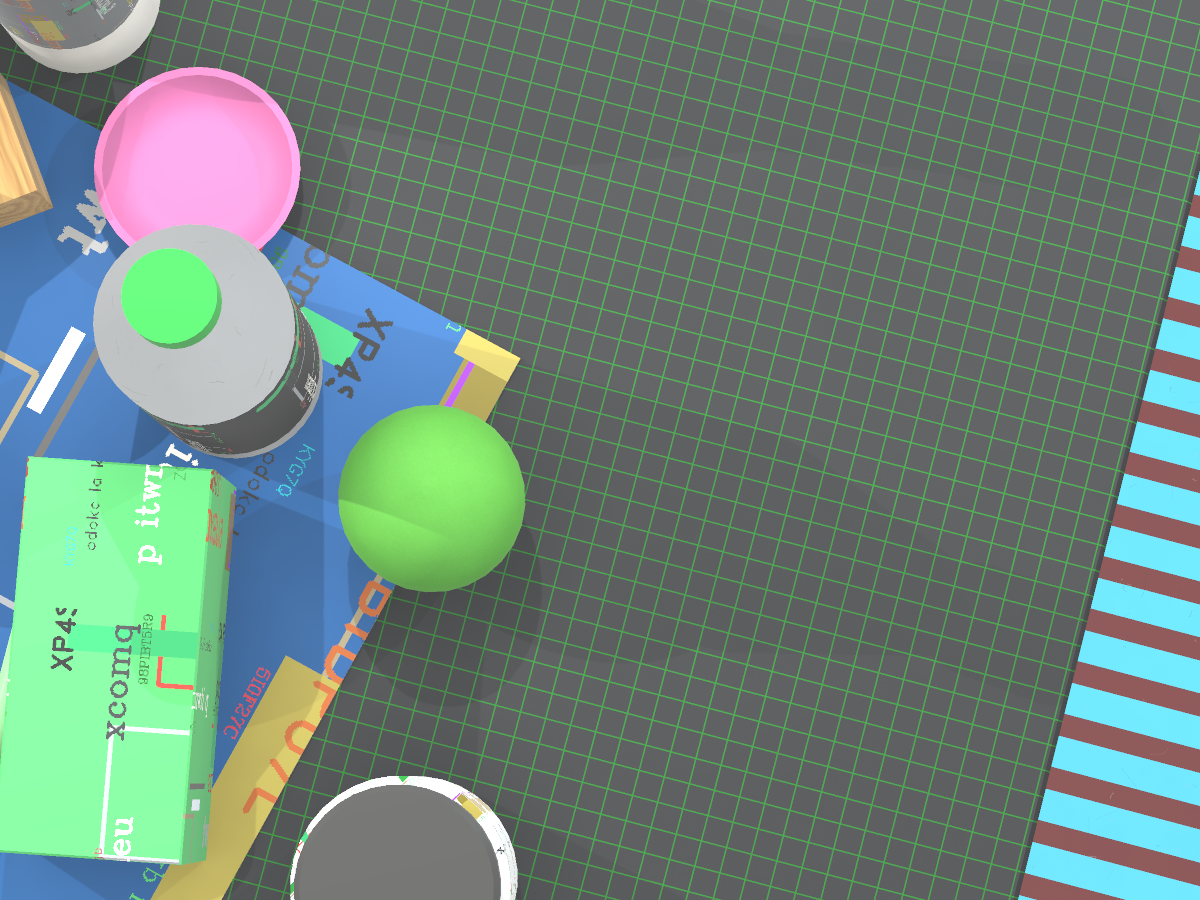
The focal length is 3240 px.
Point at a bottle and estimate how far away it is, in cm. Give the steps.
Location: (208, 341)
Edges: (147, 412), (274, 269)
Apparent size = sqrt((274 - 147)^2 + (412 - 269)^2) = 191 px
True size ≈ 6.3 cm
Distance = focal length * true size / apparent size = 3240 * 6.3 / 191 = 106.9 cm
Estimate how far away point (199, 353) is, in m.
1.035
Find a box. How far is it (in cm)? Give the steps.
Location: (115, 661)
Edges: (99, 858), (131, 464)
Apparent size = sqrt((131 - 99)^2 + (858 - 464)^2) = 395 px
True size ≈ 13.5 cm
Distance = focal length * true size / apparent size = 3240 * 13.5 / 395 = 110.7 cm
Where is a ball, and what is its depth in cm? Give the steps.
Location: (431, 498)
Edges: (338, 498), (524, 498)
Apparent size = 524 - 338 = 186 px
True size ≈ 6.6 cm
Distance = focal length * true size / apparent size = 3240 * 6.6 / 186 = 115.0 cm
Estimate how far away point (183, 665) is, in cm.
111.3
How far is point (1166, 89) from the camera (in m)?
1.208
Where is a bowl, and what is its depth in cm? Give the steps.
Location: (197, 157)
Edges: (95, 155), (299, 160)
Apparent size = sqrt((299 - 95)^2 + (160 - 155)^2) = 204 px
True size ≈ 7.5 cm
Distance = focal length * true size / apparent size = 3240 * 7.5 / 204 = 119.1 cm
